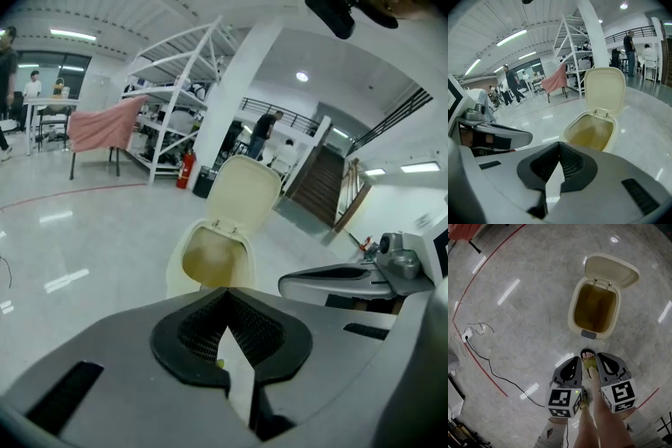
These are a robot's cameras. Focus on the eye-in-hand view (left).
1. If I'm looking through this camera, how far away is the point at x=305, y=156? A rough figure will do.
about 2305 millimetres
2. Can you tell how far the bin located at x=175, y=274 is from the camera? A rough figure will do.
about 246 millimetres
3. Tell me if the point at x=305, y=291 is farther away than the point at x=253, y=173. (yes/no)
no
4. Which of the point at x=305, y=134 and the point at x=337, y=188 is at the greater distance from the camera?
the point at x=305, y=134
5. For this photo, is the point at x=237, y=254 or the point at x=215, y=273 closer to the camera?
the point at x=237, y=254
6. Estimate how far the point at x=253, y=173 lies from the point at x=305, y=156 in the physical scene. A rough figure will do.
about 2822 millimetres
